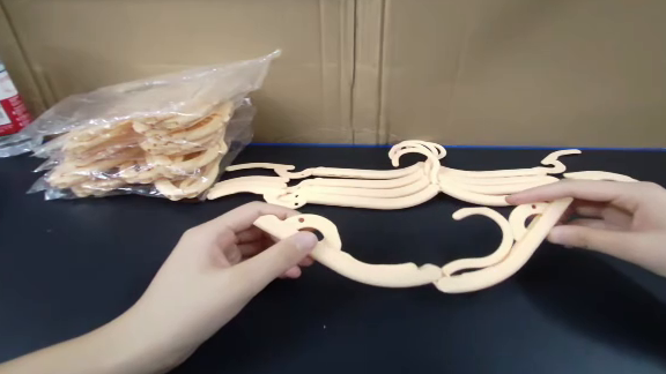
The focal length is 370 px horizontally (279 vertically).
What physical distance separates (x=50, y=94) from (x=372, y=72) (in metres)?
0.401

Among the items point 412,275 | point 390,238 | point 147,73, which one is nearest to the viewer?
point 412,275

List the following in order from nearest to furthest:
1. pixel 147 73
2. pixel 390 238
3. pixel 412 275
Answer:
pixel 412 275, pixel 390 238, pixel 147 73

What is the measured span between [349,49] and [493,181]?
251 mm

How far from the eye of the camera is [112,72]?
433 mm

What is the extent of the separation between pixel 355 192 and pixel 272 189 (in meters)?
0.083

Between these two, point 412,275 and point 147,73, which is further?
point 147,73

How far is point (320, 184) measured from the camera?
382 mm

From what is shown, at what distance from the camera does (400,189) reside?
1.211 feet

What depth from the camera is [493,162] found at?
42.2cm

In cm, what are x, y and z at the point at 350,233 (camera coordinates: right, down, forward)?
(1.7, 5.3, 34.7)

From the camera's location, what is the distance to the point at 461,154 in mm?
440

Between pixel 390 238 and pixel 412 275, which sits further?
pixel 390 238

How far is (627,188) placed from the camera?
233 mm

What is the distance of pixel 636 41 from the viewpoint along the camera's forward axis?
13.59 inches

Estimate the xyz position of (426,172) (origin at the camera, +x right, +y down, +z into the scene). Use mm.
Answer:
(99, -21, 390)

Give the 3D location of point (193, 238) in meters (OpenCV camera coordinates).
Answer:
(-0.082, 0.038, 0.240)

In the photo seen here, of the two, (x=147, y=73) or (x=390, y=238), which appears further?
(x=147, y=73)

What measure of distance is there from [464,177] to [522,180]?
63 mm

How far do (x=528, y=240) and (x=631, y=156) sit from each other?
0.326m

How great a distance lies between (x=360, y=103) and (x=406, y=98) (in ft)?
0.187

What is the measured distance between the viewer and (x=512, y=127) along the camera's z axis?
0.442 meters

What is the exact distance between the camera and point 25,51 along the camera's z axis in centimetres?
42.0
